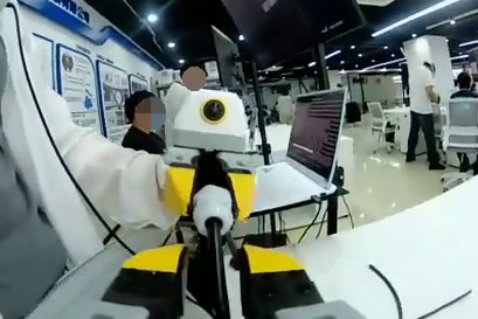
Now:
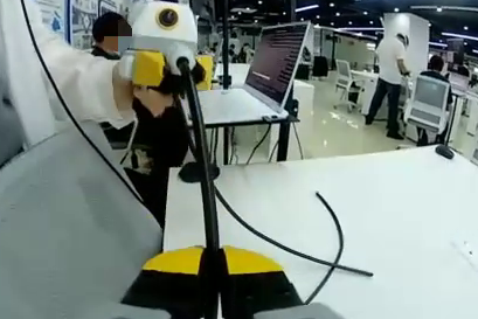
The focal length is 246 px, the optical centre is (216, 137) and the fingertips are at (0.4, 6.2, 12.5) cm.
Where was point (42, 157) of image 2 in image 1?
[88, 279]
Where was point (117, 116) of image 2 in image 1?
[162, 218]
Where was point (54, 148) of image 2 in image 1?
[99, 268]
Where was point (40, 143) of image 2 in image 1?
[83, 264]
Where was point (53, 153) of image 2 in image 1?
[98, 273]
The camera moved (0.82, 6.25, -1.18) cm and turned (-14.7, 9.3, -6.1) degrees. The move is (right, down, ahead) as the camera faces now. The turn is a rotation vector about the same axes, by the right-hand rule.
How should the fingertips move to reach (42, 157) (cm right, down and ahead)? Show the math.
In image 1: (88, 279)
Lens distortion: too large to triangulate
Depth: about 23.2 cm
Right of the camera: about -20.1 cm
Down from the camera: about 2.3 cm
Offset = (right, down, depth) - fingertips = (-20.1, 2.3, 23.2) - (0.4, 6.2, 12.5) = (-20.5, -3.9, 10.7) cm
Would the fingertips close on that exact spot? no
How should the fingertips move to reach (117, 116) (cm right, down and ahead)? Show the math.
In image 1: (162, 218)
Lens distortion: too large to triangulate
Depth: about 31.9 cm
Right of the camera: about -13.7 cm
Down from the camera: about -2.9 cm
Offset = (right, down, depth) - fingertips = (-13.7, -2.9, 31.9) - (0.4, 6.2, 12.5) = (-14.1, -9.1, 19.4) cm
Would the fingertips close on that exact spot? no
